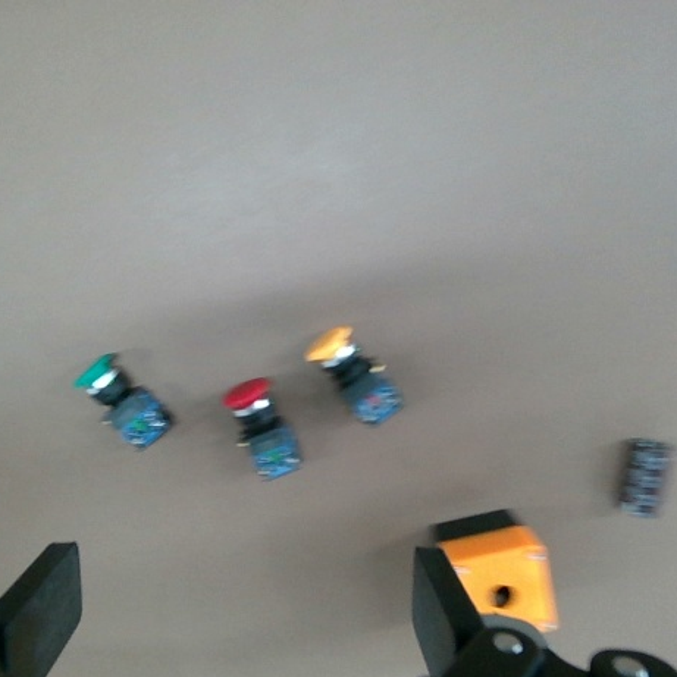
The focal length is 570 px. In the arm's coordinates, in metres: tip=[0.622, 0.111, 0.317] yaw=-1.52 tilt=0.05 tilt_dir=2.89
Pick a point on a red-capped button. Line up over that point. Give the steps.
Red-capped button: pixel (251, 389)
Where the gripper would land: (279, 363)
Gap right in the picture ≈ -0.022 m
Gap up in the picture ≈ -0.018 m
Picture right, in the arm's axes = (cos(yaw), sin(yaw)) = (cos(-1.52), sin(-1.52)) = (0.051, -0.999)
Picture up, in the arm's axes = (-sin(yaw), cos(yaw)) = (0.999, 0.051)
Move = gap right · picture right + gap up · picture up = -0.022 · (0.051, -0.999) + (-0.018) · (0.999, 0.051) = (-0.019, 0.021) m
Target = tip + move = (0.622, 0.111) + (-0.019, 0.021) = (0.603, 0.132) m
Length of the move = √((-0.019)² + 0.021²) = 0.028 m
Lined up before moving (within 0.02 m)? 0.028 ≥ 0.02, so no
